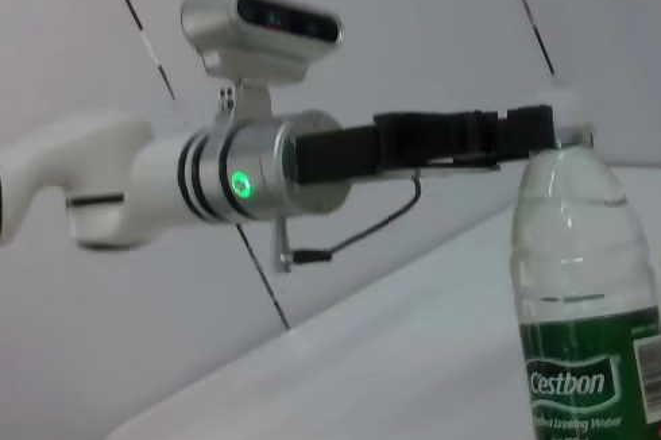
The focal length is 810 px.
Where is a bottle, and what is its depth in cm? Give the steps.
Pixel: (583, 274)
Edges: (518, 317), (655, 294)
Apparent size = √((655 - 518)² + (317 - 294)²) = 139 px
True size ≈ 6.1 cm
Distance from the camera = focal length × true size / apparent size = 810 × 6.1 / 139 = 35.5 cm
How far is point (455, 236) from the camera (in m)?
0.951
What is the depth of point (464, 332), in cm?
67.0
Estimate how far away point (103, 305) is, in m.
0.821
